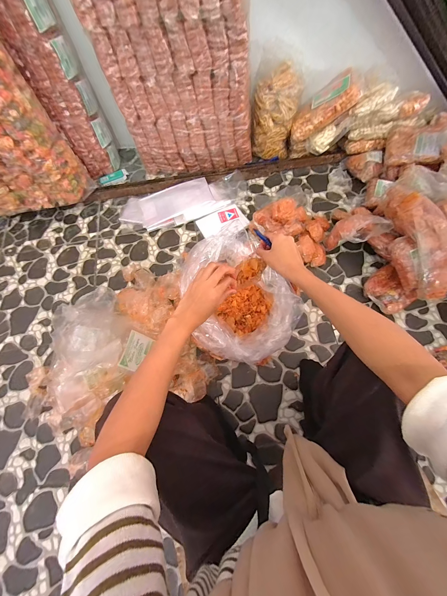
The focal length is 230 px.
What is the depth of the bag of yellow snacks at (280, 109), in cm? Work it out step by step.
Edges: (285, 58), (262, 159)
Physical span ≈ 39.6 cm
Span in pixels = sqrt((285 - 262)^2 + (159 - 58)^2) = 104 px
Depth = focal length * physical span / span in pixels = 230 * 39.6 / 104 = 87.6 cm
